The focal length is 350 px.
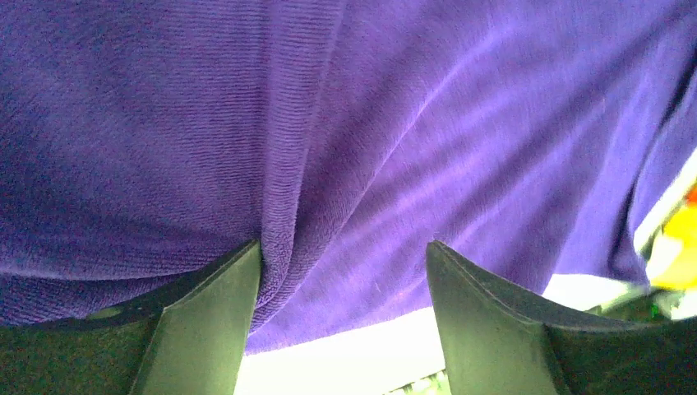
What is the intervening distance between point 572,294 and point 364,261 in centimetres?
24.3

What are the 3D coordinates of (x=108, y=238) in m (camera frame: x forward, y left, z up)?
(0.121, 0.083, -0.013)

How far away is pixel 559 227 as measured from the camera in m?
0.229

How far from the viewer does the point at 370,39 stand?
129mm

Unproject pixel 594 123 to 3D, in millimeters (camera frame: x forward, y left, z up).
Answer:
(207, -145, 45)

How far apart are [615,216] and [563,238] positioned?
76mm

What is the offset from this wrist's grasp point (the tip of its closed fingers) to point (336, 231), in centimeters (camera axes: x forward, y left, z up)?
(0.2, 0.3, 0.7)

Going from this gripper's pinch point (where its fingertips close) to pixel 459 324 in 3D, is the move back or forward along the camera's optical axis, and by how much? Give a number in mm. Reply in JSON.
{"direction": "back", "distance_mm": 43}

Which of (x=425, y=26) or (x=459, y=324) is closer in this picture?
(x=459, y=324)

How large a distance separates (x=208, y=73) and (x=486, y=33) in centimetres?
11.2

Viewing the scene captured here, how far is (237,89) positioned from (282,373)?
15.5 centimetres

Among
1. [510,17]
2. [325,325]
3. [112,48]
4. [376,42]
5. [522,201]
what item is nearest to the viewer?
[112,48]

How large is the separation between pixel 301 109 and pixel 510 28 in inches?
4.00

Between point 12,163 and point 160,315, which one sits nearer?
point 160,315

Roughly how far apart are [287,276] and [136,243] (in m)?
0.058

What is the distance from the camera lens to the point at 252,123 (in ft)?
0.403

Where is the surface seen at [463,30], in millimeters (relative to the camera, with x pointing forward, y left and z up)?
(140, -45, 68)

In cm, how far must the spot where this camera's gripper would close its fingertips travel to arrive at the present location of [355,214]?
2.0

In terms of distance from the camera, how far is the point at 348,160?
5.62 inches

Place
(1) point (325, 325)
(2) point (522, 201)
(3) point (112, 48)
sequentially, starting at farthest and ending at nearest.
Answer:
(2) point (522, 201), (1) point (325, 325), (3) point (112, 48)

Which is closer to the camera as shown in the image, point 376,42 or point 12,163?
point 12,163

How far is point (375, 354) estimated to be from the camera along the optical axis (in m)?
0.227

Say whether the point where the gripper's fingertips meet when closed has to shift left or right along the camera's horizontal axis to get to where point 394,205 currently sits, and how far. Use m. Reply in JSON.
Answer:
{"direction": "right", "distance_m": 0.024}

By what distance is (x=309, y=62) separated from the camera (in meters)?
0.118

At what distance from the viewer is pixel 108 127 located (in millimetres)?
107

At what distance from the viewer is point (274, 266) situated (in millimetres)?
143

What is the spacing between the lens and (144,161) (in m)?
0.115
